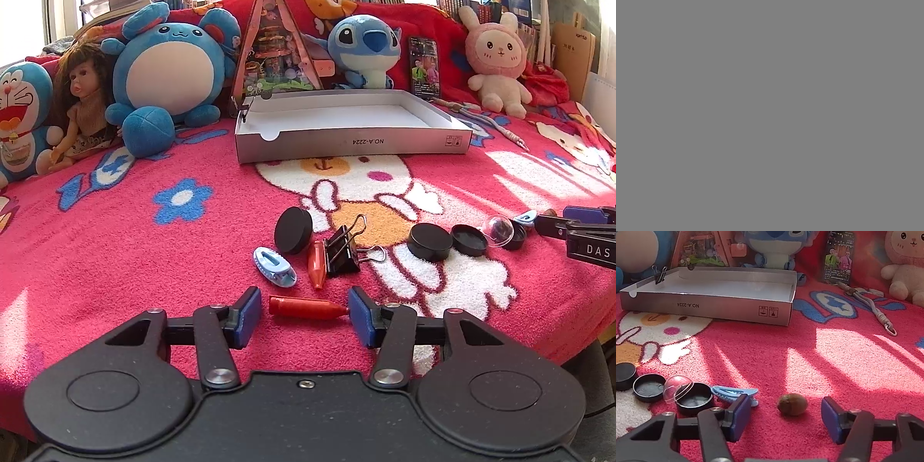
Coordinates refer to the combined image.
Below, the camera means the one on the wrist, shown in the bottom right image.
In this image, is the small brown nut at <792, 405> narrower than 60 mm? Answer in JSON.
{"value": true}
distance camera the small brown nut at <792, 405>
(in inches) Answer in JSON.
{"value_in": 6.7}
